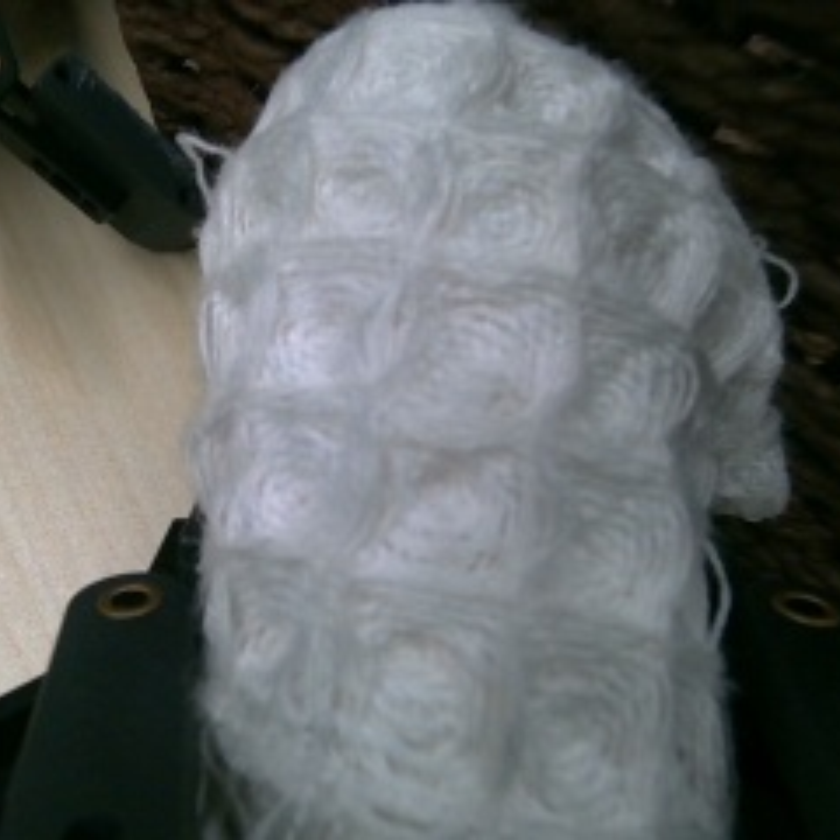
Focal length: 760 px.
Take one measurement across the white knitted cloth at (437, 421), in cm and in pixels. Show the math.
Actual size: about 6.0 cm
Opposite edges: (201, 421), (775, 421)
Size in the image = 775 - 201 = 574 px
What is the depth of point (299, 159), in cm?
7.2
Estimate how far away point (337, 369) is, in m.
0.067
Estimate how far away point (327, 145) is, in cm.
7.0
